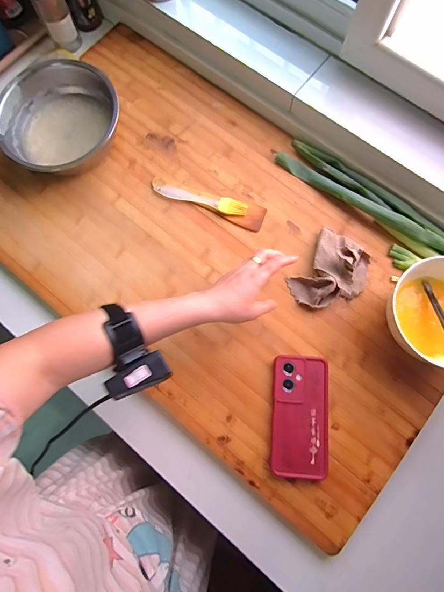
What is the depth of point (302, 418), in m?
0.48
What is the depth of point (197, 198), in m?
0.56
